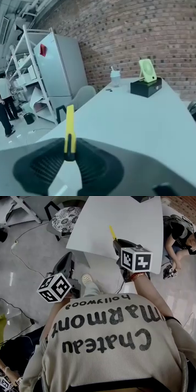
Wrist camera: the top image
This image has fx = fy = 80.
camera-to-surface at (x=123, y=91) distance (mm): 708
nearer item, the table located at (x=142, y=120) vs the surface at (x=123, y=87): table located at (x=142, y=120)
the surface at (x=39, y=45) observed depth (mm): 846
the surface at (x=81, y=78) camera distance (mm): 1277
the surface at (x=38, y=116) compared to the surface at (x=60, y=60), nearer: surface at (x=60, y=60)
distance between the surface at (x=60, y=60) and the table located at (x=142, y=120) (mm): 969
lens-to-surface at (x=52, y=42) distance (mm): 783
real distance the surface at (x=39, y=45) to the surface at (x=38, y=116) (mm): 1863
